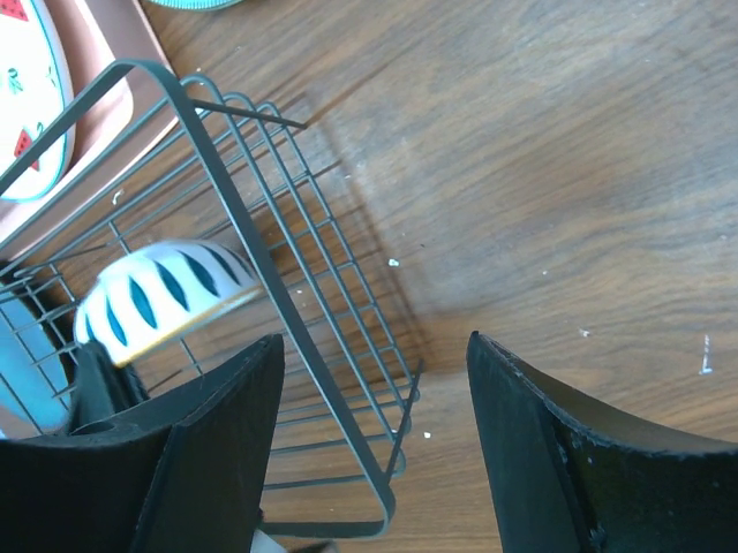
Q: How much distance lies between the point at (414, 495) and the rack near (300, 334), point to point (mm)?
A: About 238 millimeters.
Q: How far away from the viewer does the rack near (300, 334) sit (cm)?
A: About 20.1 centimeters.
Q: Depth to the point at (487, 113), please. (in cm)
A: It's about 24.0 centimeters away.
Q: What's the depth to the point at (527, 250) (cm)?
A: Roughly 25.9 centimeters from the viewpoint.
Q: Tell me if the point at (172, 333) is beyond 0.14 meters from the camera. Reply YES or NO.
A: YES.
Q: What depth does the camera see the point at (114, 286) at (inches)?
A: It's about 9.4 inches away.
